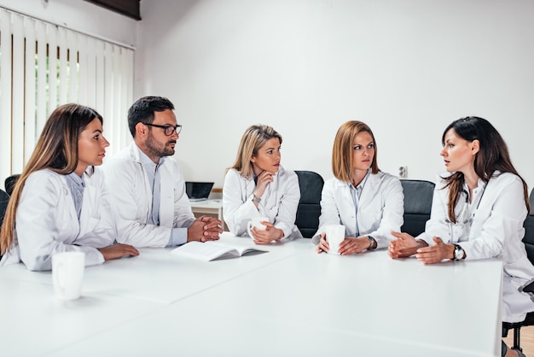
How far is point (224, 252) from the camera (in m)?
1.937
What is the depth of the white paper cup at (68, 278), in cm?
124.9
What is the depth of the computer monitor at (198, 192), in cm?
447.3
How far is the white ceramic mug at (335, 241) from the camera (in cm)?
198.7
